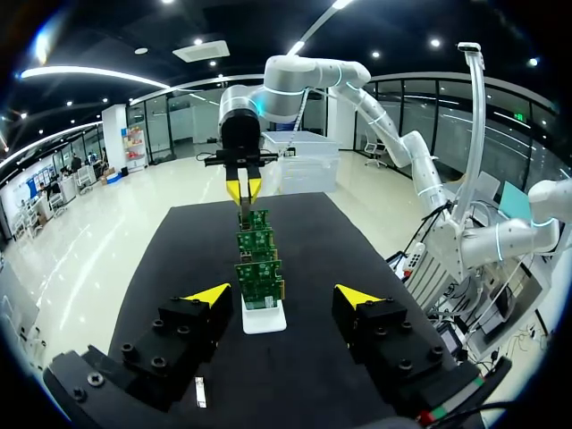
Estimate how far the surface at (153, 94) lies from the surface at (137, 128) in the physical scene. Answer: 3.9 feet
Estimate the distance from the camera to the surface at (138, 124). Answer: 13.2 feet
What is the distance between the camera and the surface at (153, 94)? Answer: 12.2 feet
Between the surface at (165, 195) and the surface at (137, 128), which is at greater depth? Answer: the surface at (137, 128)
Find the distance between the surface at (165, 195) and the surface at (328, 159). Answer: 9.0 feet
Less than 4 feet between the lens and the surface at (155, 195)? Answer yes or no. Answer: no
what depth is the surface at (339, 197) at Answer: 9.0 feet
